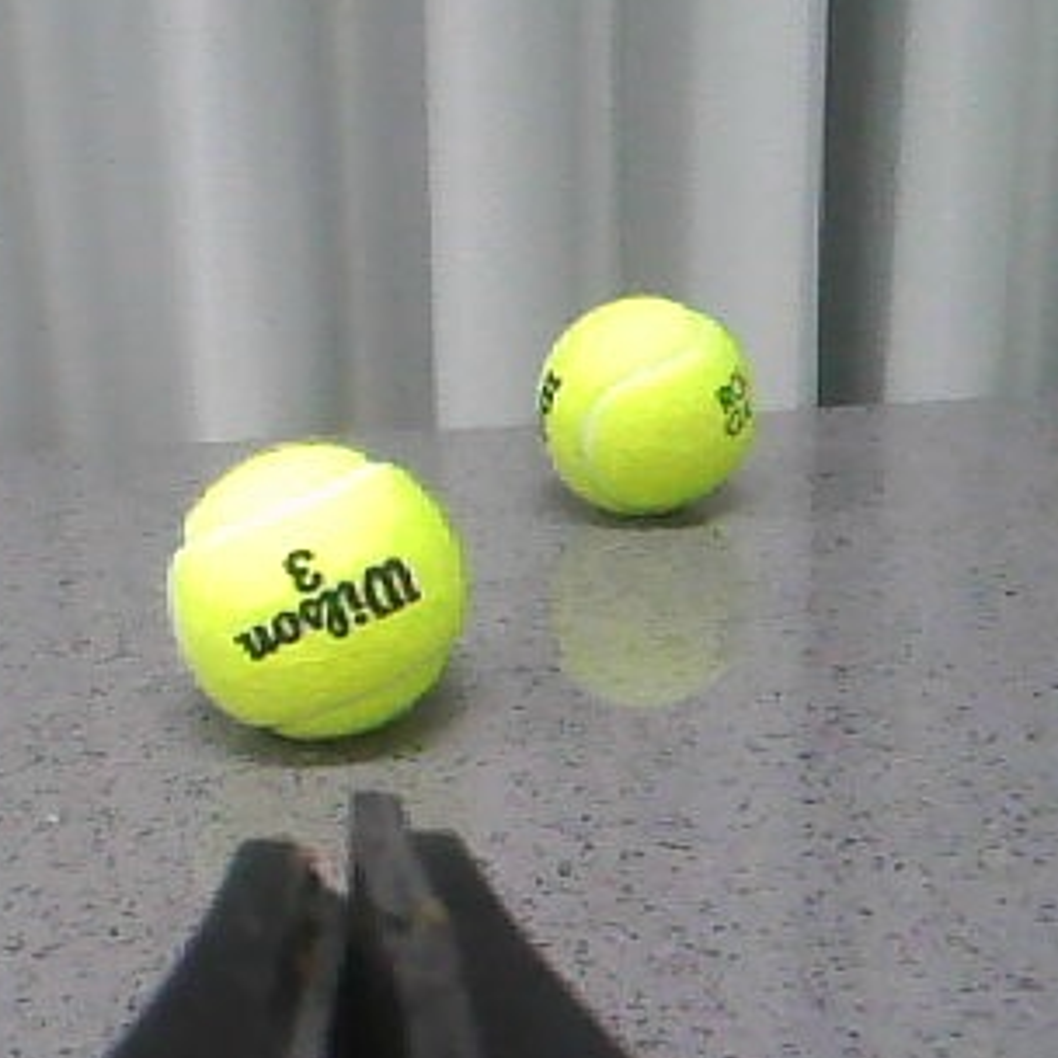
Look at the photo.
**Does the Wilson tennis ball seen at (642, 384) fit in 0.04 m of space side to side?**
nope

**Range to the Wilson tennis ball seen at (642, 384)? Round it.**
around 51 cm

